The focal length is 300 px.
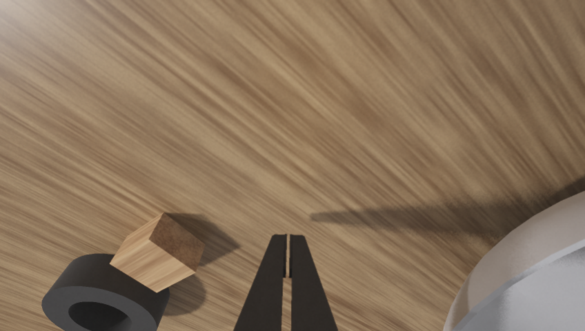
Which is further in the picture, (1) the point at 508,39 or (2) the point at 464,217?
(2) the point at 464,217

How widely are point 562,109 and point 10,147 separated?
0.682 feet

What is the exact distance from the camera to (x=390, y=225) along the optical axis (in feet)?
0.453

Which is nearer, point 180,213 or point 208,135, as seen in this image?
point 208,135

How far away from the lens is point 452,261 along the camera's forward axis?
15.1 centimetres

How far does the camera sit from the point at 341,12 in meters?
0.089

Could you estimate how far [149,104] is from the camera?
4.26 inches

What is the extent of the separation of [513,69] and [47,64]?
0.154m

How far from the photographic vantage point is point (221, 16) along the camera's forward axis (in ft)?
0.299

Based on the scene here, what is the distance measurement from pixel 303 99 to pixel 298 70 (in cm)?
1.0

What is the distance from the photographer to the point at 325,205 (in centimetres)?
13.3

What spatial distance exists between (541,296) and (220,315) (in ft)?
0.590

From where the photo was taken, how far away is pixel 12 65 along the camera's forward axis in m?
0.102

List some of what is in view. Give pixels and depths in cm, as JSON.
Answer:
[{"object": "block", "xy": [159, 254], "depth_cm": 13.0}]

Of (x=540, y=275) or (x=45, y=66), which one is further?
(x=540, y=275)

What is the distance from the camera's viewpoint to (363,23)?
0.091 metres

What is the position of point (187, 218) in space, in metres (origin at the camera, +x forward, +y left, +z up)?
(0.140, 0.049, -0.025)

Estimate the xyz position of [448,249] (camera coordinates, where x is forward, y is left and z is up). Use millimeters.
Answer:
(146, -76, -41)
